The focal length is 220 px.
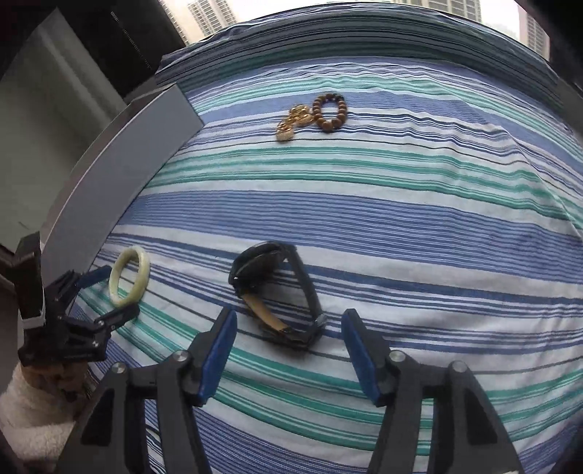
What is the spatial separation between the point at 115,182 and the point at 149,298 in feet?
0.662

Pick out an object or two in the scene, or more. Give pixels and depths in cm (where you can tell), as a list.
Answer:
- brown bead bracelet (330, 111)
- striped bedcover (401, 219): 15.6 cm
- dark wristwatch (277, 295): 16.0 cm

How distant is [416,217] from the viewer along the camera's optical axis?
0.153 metres

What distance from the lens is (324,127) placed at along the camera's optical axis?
222mm

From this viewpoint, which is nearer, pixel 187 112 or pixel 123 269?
pixel 123 269

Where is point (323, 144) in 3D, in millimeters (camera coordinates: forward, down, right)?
(215, -112, 37)

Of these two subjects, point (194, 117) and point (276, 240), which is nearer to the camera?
point (276, 240)

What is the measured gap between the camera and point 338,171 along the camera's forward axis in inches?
7.59

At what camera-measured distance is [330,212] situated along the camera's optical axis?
0.176 meters

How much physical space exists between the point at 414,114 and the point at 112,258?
0.445m

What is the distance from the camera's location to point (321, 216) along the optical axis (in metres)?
0.177

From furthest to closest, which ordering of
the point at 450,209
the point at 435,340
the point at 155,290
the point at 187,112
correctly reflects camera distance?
1. the point at 187,112
2. the point at 155,290
3. the point at 450,209
4. the point at 435,340

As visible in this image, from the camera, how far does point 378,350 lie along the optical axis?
77mm

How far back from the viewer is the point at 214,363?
0.078 metres

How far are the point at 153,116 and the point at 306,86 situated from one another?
24.7 centimetres

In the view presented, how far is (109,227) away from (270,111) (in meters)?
0.310

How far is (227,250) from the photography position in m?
0.191

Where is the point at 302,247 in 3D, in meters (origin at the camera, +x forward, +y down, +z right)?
(0.170, -0.003, 0.011)
